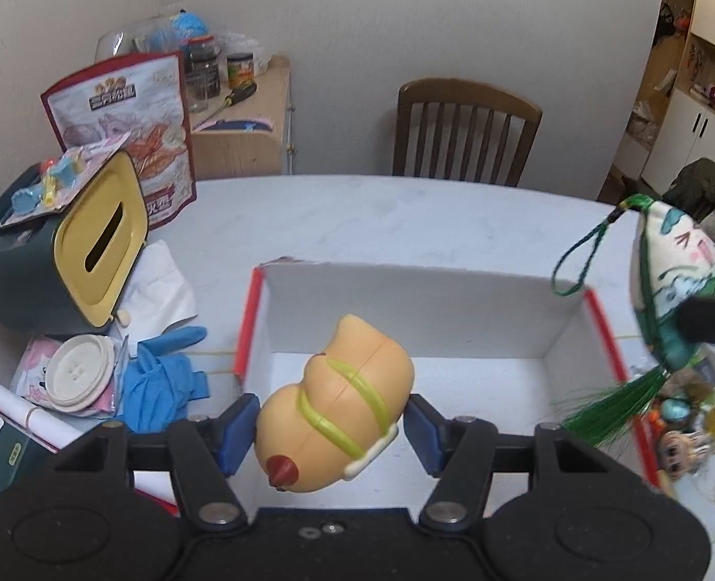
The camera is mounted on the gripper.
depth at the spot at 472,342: 32.7 cm
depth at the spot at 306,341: 31.6 cm
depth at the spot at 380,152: 117.7 cm
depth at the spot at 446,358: 34.4 cm
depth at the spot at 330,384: 11.6 cm
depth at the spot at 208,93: 70.8 cm
